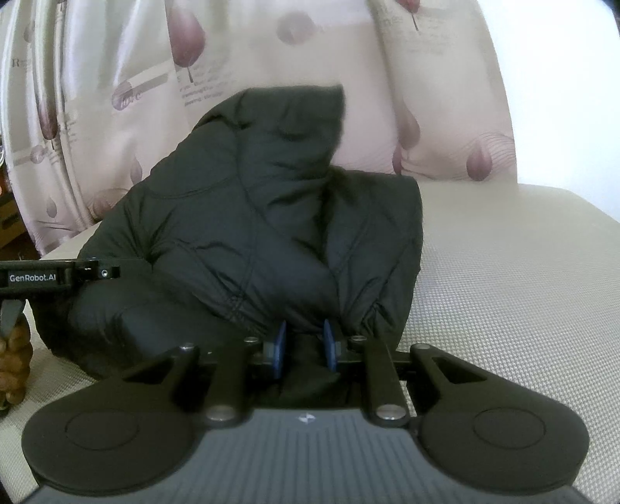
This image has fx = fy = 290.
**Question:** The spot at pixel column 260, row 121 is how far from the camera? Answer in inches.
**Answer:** 8 in

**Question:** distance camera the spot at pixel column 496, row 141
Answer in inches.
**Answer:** 17 in

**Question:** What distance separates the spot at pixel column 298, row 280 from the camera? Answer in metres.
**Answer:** 0.15 m

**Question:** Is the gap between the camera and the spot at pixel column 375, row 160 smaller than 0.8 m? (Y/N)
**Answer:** Y

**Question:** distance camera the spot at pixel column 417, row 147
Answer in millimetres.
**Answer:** 461 mm

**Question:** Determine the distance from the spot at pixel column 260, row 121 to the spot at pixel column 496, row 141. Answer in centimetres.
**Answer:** 46 cm

